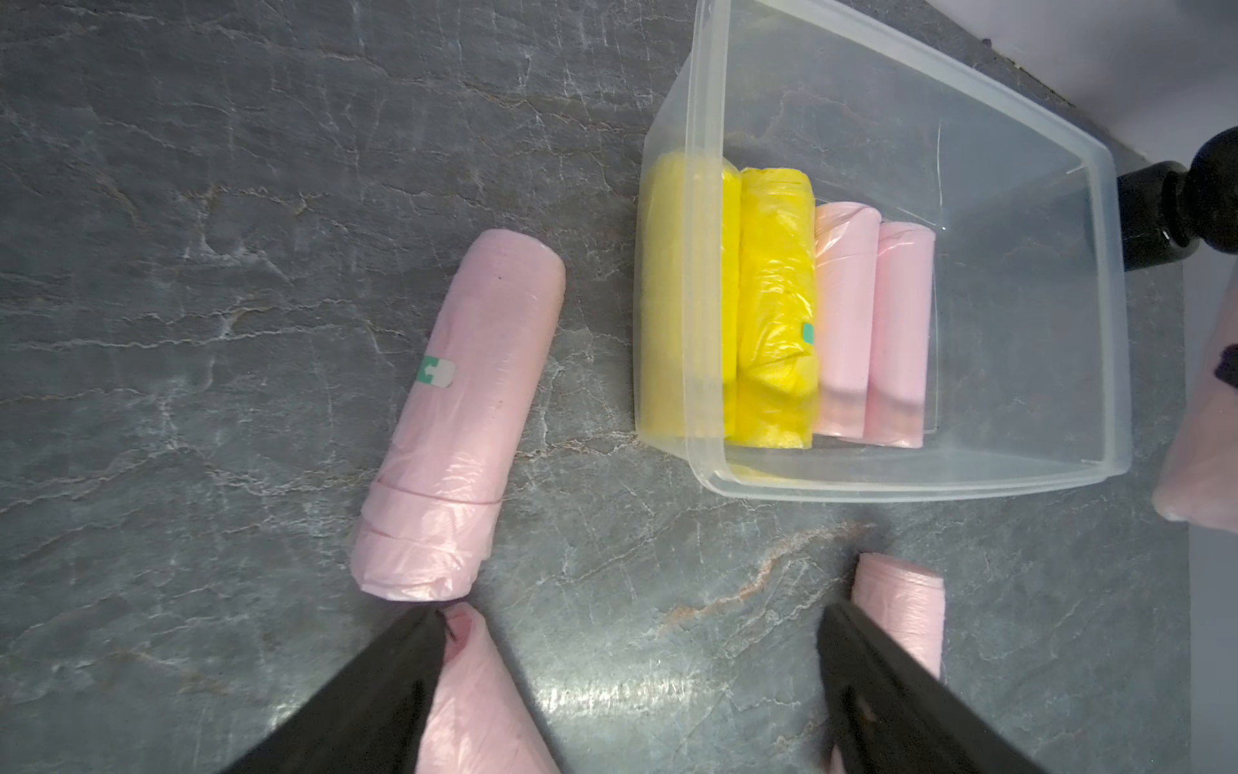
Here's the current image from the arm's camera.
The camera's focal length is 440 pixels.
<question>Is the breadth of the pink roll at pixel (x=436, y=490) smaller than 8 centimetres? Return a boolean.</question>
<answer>True</answer>
